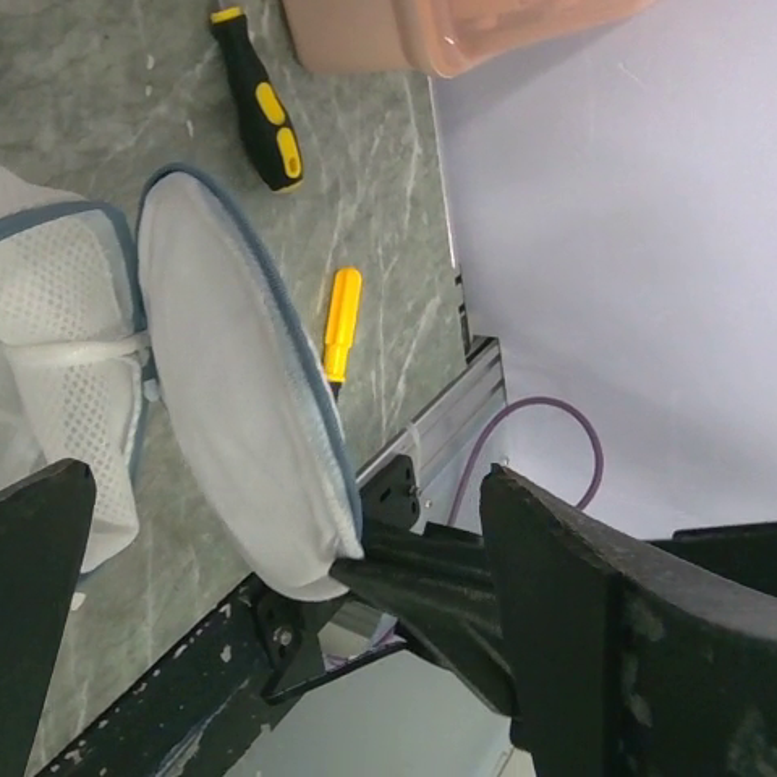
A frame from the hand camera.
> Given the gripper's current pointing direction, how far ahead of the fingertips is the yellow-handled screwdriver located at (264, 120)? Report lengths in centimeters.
29
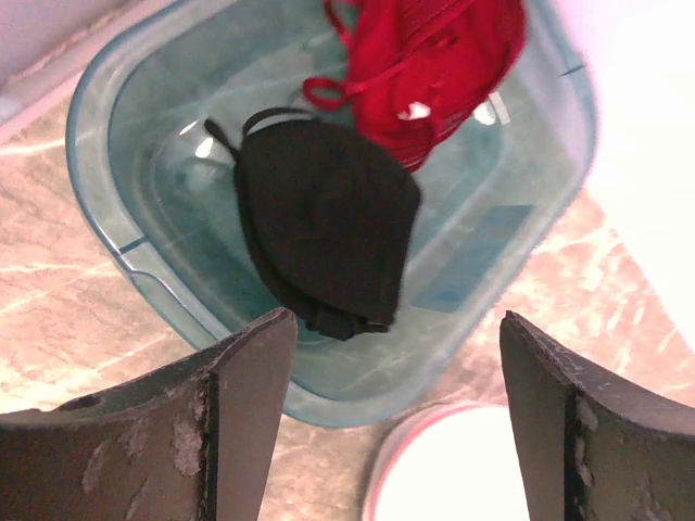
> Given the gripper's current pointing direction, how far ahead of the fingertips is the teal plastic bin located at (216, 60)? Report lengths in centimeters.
21
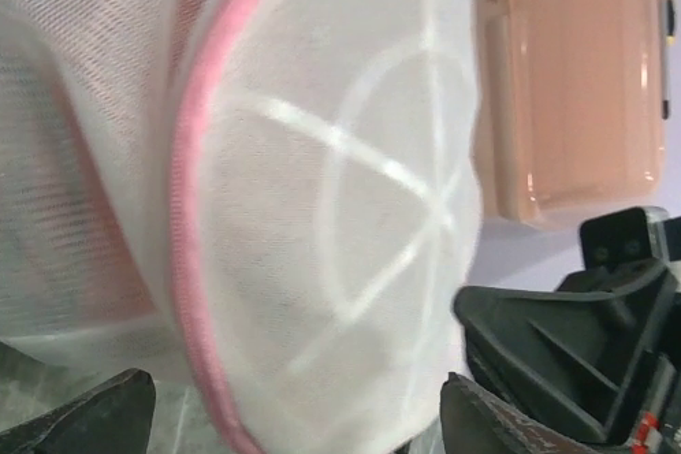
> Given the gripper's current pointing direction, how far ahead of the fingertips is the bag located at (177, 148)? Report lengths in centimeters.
2
